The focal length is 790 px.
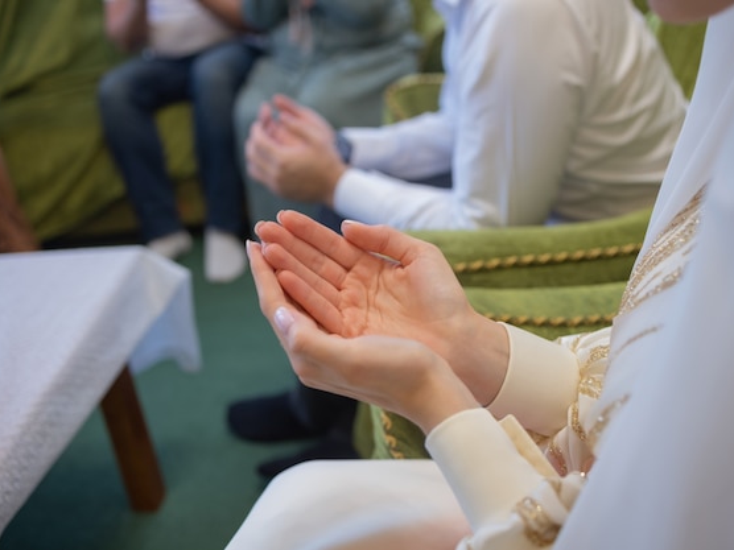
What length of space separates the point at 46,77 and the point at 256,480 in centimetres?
164

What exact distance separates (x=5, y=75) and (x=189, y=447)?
150 centimetres

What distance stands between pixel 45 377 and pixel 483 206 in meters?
0.64

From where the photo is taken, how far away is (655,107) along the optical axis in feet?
3.78

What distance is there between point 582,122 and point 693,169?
534 mm

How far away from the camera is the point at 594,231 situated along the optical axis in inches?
41.7

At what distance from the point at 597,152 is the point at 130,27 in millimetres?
1702

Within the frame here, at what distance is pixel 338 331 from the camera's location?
0.73 m

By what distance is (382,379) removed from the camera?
0.60m

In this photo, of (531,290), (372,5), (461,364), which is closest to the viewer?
(461,364)

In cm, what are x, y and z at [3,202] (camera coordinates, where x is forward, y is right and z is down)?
(201, -91, -18)

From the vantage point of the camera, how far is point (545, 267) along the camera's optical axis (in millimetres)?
1054

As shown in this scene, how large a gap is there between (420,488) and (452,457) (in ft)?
0.59

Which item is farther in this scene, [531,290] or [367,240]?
[531,290]

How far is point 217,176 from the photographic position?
7.70 feet

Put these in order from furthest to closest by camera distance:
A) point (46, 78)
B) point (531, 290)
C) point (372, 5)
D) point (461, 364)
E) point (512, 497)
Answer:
point (46, 78)
point (372, 5)
point (531, 290)
point (461, 364)
point (512, 497)

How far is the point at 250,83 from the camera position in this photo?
234 cm

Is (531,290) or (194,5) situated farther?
(194,5)

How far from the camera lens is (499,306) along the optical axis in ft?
3.06

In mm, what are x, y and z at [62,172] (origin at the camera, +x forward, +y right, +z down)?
(2363, -902, -305)

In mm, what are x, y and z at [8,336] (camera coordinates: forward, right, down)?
(1084, -487, 84)

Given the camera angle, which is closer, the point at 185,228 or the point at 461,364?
the point at 461,364

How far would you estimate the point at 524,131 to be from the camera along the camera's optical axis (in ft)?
3.51
